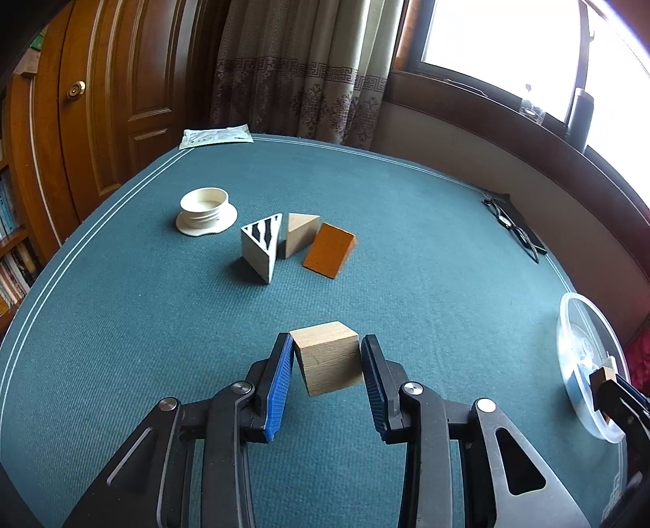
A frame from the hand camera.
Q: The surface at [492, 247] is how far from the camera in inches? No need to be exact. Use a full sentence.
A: The camera sees the surface at [492, 247] at a depth of 12 inches.
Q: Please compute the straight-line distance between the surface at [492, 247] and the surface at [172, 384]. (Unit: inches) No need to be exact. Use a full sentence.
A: Taking depth into account, the surface at [492, 247] and the surface at [172, 384] are 16 inches apart.
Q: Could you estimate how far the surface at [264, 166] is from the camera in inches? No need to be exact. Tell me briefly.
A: The scene depth at the surface at [264, 166] is 13 inches.
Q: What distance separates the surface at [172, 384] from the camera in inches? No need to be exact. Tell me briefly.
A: The scene depth at the surface at [172, 384] is 5 inches.
